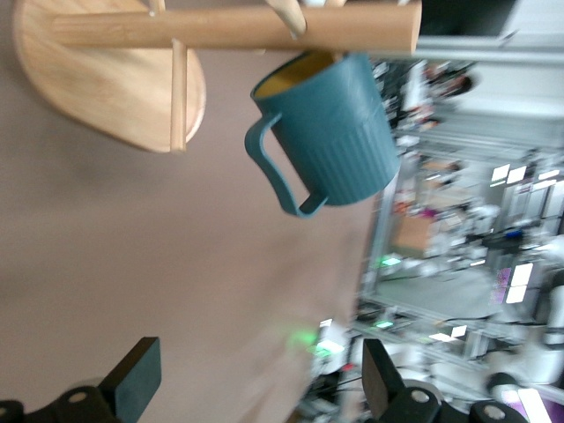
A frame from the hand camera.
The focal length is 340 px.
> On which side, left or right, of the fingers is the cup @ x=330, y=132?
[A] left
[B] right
B
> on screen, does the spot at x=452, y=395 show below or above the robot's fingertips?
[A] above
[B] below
B
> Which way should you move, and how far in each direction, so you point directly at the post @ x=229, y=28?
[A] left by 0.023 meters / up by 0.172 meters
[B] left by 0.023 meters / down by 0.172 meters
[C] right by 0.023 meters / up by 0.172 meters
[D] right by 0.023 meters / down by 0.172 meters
A
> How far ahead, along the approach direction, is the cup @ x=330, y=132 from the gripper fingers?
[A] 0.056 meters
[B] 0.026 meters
A
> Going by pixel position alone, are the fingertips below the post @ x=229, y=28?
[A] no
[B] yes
B
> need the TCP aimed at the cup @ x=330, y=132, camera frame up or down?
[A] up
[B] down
A
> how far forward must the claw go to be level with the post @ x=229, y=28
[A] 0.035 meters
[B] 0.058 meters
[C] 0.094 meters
B
